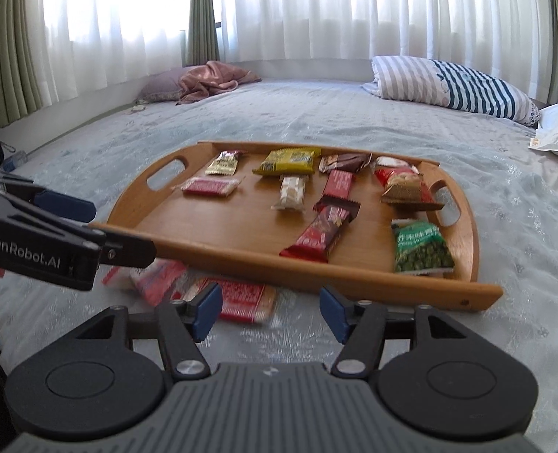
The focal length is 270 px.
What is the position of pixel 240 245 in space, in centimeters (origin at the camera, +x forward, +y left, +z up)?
(23.7, 3.3, -1.6)

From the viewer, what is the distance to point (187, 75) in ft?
3.547

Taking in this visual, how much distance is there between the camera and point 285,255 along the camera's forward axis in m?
0.210

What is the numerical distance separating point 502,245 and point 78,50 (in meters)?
1.418

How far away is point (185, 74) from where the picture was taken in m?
1.088

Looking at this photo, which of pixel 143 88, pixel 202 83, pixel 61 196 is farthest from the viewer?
pixel 143 88

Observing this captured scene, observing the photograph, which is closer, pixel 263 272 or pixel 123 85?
pixel 263 272

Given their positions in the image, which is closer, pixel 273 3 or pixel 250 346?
pixel 250 346

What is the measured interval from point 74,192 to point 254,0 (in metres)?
1.653

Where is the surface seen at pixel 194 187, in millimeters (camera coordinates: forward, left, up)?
(316, 101, 47)

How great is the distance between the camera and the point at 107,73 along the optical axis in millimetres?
932

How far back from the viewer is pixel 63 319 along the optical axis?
16.4 cm

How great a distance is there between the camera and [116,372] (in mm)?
49

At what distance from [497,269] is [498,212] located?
109mm

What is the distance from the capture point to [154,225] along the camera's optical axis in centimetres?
26.6

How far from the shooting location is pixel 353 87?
1246 millimetres

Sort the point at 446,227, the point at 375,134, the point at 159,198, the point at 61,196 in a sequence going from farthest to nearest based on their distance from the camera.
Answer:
the point at 375,134, the point at 159,198, the point at 446,227, the point at 61,196

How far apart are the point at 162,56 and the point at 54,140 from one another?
783mm

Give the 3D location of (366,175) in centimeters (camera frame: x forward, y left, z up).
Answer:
(33.6, -11.2, 6.5)

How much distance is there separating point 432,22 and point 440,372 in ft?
5.708

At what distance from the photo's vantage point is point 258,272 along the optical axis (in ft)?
0.637

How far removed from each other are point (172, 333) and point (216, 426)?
38 millimetres

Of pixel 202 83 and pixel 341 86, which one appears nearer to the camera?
pixel 202 83
